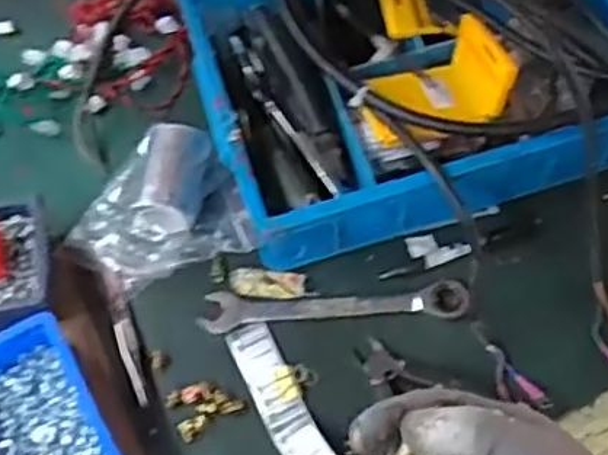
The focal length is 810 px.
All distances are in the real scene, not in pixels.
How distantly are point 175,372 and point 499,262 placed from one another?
10.92 inches

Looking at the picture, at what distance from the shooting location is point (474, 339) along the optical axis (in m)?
0.618

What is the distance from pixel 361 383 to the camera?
622 mm

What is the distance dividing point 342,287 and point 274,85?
183 mm

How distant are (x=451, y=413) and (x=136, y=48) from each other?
54.7 cm

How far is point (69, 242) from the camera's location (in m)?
0.684

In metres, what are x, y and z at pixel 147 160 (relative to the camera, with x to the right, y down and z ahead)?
(-0.127, -0.055, 0.689)

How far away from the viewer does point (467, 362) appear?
61.4cm

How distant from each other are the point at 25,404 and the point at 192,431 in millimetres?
121

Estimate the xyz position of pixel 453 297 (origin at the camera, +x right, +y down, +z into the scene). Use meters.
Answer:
(0.120, 0.056, 0.643)

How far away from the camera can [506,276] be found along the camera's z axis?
0.672 metres

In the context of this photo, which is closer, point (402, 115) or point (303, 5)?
point (402, 115)

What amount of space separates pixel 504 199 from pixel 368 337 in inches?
6.74

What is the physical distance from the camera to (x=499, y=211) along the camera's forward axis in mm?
680

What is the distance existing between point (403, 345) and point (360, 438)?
28.4 cm

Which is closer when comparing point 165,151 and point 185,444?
point 185,444

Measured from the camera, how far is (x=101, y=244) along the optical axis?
681mm

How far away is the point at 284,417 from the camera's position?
2.025 ft

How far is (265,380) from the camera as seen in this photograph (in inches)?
24.78

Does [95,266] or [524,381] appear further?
[95,266]

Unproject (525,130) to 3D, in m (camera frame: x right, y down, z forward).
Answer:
(0.190, -0.084, 0.678)
